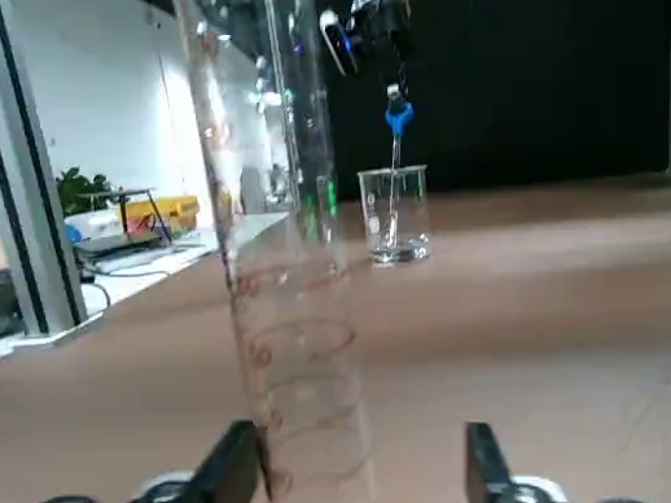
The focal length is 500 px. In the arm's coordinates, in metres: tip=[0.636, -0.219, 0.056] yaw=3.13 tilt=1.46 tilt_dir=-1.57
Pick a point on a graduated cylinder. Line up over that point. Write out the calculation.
Graduated cylinder: pixel (303, 385)
Where the gripper would land: below the image
Error right in the image ≈ -0.010 m
Error up in the image ≈ -0.022 m, ignoring height (the point only appears above the landing spot because of the viewpoint)
Image right, in the arm's axes = (cos(yaw), sin(yaw)) = (cos(3.13), sin(3.13)) = (-1.000, 0.012)
Image up, in the arm's axes = (-sin(yaw), cos(yaw)) = (-0.012, -1.000)
Move = error right * image right + error up * image up = -0.010 * (-1.000, 0.012) + (-0.022) * (-0.012, -1.000) = (0.010, 0.022) m
New position = tip + move = (0.636, -0.219) + (0.010, 0.022) = (0.646, -0.197) m
Length of the move = sqrt(0.010^2 + 0.022^2) = 0.024 m
Lined up before moving (within 0.02 m)? 0.024 >= 0.02, so no
